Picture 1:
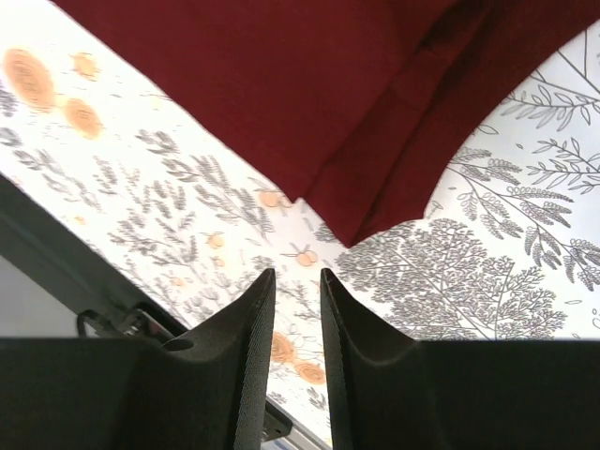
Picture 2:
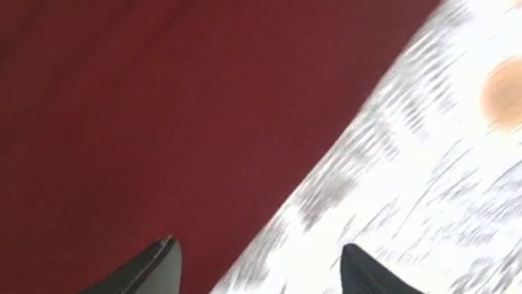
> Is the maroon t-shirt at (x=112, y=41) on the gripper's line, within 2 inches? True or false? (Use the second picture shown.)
false
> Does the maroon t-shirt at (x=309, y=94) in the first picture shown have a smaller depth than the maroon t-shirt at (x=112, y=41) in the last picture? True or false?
true
